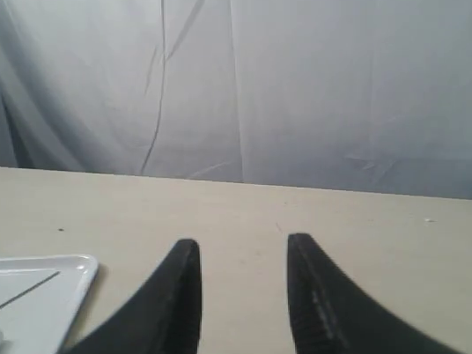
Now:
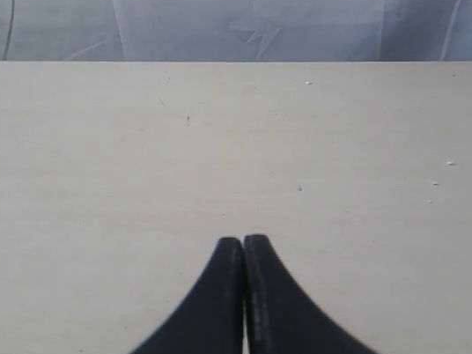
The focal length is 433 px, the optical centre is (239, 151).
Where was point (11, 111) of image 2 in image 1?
[147, 223]
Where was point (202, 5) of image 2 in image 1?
[319, 135]
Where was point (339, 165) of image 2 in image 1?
[469, 319]
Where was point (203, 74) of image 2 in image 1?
[319, 201]
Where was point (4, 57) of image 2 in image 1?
[142, 172]
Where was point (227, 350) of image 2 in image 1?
on the gripper
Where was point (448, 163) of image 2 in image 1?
out of view
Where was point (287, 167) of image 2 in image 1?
[409, 314]
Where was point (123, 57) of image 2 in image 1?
[242, 176]
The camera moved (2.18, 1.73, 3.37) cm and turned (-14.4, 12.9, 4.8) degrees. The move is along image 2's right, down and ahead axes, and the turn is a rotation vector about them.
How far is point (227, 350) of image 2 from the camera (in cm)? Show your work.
Same point in image 1: it moves with the camera, so can't triangulate
Estimated depth ≈ 6.7 cm
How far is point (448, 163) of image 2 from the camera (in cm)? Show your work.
Same point in image 1: out of view, so can't triangulate
Estimated depth ≈ 45.1 cm
